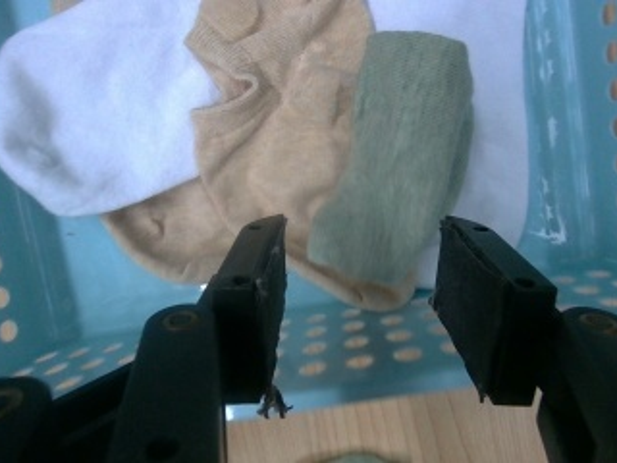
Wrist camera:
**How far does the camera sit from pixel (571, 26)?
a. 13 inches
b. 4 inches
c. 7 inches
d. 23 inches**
c. 7 inches

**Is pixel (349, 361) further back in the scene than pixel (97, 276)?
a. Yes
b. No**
b. No

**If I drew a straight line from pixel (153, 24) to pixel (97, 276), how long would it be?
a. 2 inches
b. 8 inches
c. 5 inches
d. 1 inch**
c. 5 inches

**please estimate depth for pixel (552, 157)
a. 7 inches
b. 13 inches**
a. 7 inches

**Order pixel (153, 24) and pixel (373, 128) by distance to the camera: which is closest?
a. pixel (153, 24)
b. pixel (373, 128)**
b. pixel (373, 128)

